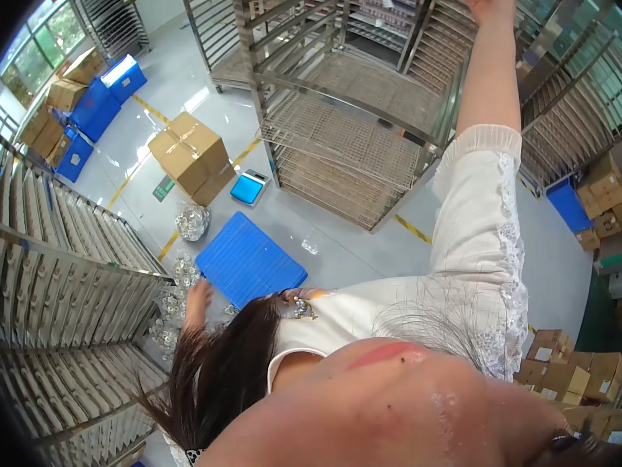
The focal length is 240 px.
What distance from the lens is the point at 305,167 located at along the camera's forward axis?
1173 mm

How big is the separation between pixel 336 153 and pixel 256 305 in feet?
1.970

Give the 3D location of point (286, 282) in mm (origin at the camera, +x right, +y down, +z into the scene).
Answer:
(-120, 238, 1153)

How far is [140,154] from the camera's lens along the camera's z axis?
2.106 metres

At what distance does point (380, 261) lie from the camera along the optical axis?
52.31 inches

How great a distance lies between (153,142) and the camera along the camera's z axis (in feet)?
3.580

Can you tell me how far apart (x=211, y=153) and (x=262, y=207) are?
0.458 metres

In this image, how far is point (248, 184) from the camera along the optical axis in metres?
1.422

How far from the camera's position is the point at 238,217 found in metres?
1.205

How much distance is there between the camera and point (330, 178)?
1132mm

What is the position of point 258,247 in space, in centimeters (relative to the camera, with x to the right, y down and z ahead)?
(-26.0, 6.7, 117.3)

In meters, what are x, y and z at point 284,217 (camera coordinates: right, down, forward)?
(-0.159, -0.094, 1.424)

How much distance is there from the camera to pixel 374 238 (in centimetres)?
132.7

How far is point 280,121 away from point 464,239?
30.66 inches

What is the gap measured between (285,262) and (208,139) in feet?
2.453

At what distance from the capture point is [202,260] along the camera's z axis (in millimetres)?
1163
